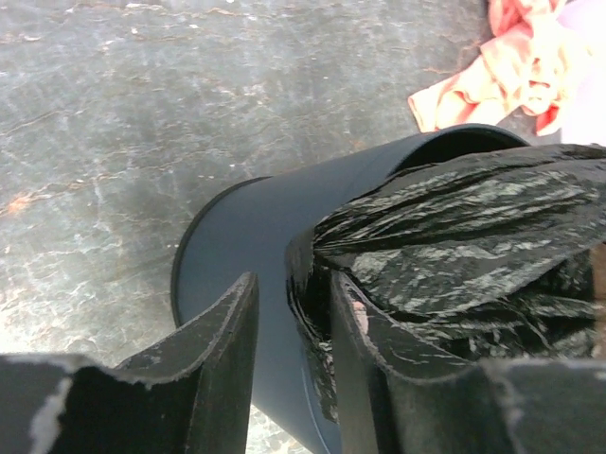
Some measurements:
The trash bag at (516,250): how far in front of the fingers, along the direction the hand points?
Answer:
1.9 cm
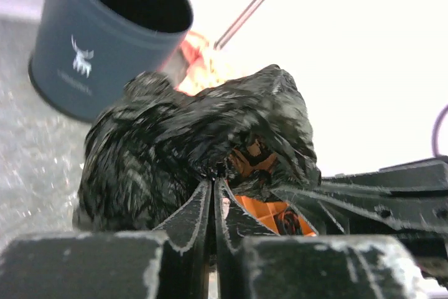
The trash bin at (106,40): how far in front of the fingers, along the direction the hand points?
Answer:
29.2 cm
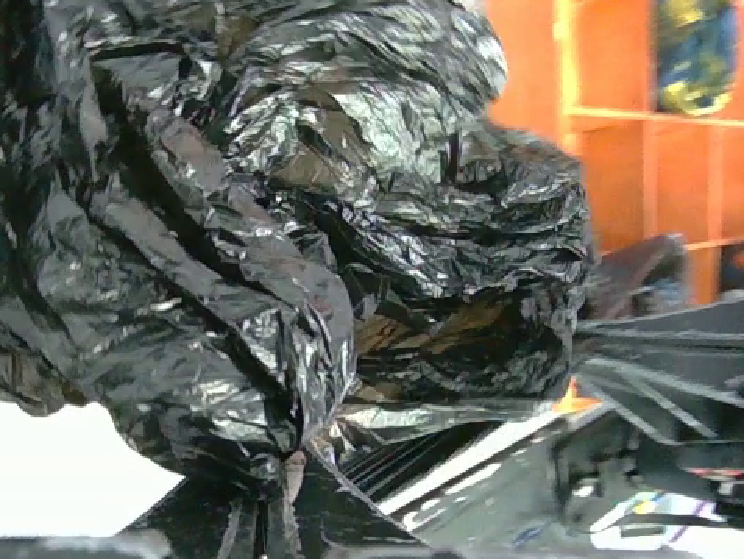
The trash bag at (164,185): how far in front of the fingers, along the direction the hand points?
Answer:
1.9 cm
